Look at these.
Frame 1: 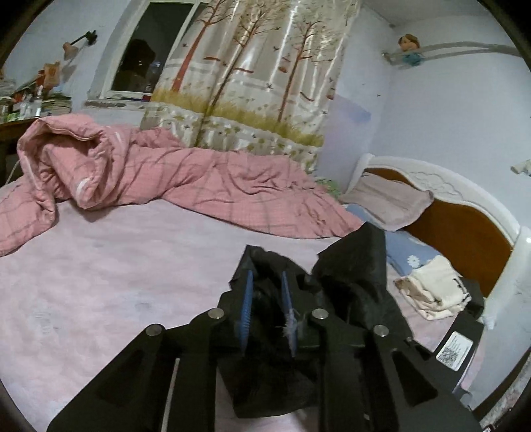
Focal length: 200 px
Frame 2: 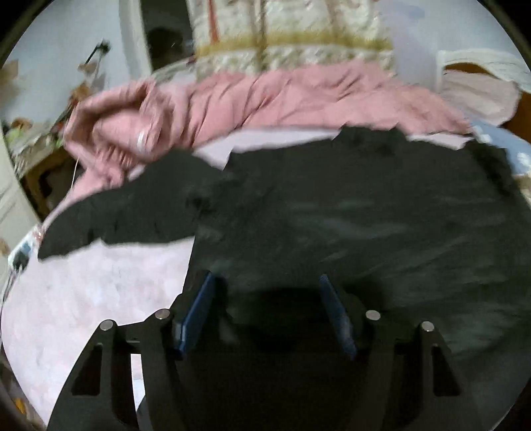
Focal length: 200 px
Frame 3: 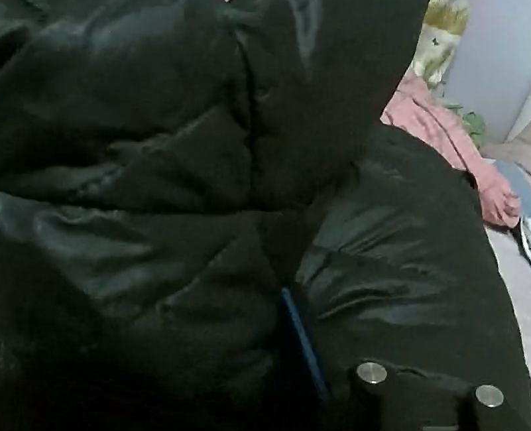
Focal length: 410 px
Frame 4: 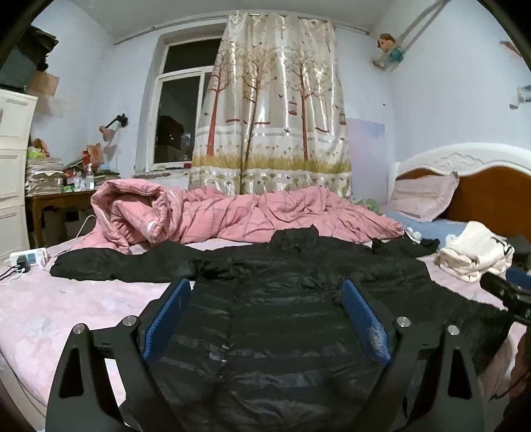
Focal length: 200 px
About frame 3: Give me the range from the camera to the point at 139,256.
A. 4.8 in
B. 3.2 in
B
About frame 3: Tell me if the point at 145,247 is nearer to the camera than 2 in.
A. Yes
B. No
B
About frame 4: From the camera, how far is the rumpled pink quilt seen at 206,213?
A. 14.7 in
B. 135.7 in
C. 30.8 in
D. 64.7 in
C
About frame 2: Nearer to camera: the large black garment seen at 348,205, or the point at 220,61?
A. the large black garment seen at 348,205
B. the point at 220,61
A
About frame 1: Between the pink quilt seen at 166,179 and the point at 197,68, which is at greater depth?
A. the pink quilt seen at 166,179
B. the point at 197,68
B
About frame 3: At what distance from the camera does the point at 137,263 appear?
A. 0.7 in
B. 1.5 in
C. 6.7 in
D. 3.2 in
D
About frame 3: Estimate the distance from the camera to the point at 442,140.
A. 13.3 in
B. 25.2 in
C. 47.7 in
B
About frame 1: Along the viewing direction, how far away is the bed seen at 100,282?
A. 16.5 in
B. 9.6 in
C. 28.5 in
B
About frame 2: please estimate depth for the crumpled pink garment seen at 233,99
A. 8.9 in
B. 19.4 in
B
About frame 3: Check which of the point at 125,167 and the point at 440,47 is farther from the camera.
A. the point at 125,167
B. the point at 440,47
B
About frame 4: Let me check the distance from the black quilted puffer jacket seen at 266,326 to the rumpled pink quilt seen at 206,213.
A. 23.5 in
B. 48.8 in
A
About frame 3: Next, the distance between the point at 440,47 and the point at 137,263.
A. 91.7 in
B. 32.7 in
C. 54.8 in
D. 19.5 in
C
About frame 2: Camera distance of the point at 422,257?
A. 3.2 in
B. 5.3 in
B
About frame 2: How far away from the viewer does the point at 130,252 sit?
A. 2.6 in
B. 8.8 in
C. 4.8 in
B
